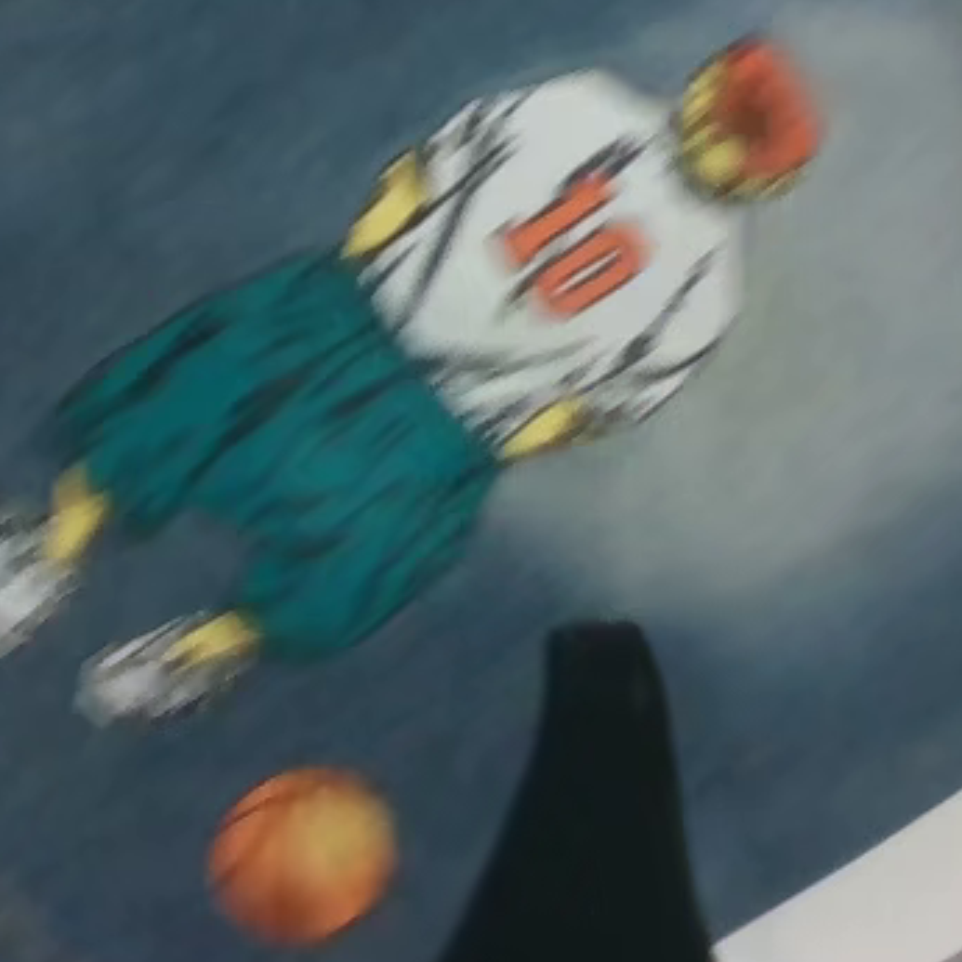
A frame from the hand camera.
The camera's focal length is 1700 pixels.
(1) How broad is the orange ball, in metres? Tell me briefly.
Solution: In reality, the orange ball is 0.031 m wide.
